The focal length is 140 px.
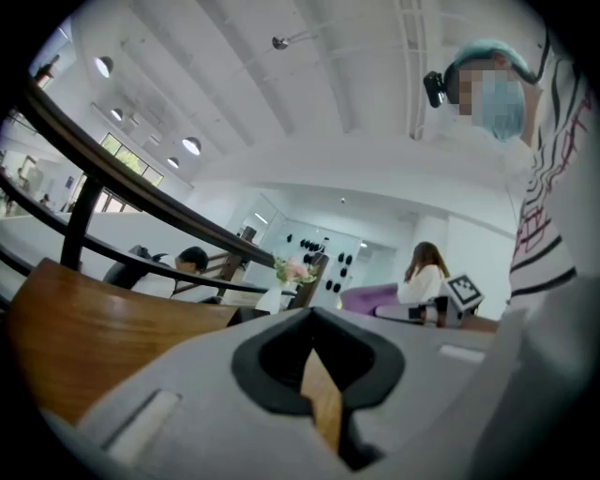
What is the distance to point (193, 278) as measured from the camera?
541mm

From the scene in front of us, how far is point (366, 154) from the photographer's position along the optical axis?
2.040 metres

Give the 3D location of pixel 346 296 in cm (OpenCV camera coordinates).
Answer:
(8.0, 11.6, 26.9)

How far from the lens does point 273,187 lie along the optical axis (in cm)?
285.8

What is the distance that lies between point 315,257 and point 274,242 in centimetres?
311.8

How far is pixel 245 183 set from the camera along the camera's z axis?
123.78 inches

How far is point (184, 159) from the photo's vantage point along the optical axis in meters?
3.733

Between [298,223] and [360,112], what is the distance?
341.5cm

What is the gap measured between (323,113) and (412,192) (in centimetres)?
243.8

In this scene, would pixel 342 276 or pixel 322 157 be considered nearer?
pixel 322 157

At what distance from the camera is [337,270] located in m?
3.628

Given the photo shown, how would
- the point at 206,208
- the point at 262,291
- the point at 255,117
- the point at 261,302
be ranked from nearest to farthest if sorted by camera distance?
1. the point at 261,302
2. the point at 262,291
3. the point at 255,117
4. the point at 206,208

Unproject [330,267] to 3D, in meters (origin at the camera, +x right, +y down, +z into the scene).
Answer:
(0.635, 0.759, 3.715)

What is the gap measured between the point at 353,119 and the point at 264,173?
2177 mm

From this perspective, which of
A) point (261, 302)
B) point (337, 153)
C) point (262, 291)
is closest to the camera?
point (261, 302)

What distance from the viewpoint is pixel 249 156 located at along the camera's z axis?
3492 mm

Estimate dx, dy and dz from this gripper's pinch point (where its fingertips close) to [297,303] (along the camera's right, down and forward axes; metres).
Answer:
(-0.111, 0.674, 1.414)

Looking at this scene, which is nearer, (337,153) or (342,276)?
(337,153)

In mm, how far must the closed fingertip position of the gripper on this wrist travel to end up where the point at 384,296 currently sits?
210

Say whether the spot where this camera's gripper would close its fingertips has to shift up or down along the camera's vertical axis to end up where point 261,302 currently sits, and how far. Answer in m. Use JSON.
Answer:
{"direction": "down", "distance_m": 0.246}

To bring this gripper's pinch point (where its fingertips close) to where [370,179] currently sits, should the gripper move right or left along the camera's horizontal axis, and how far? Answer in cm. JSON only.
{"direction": "right", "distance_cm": 89.0}

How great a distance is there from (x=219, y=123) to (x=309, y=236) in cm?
435.2

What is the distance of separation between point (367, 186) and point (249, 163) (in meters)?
3.051

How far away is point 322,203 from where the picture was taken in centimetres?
442.6

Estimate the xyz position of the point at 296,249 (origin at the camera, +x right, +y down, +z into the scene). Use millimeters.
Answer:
(-301, 318, 4253)

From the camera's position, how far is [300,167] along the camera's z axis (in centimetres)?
246.6

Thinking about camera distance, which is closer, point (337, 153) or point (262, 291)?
point (262, 291)
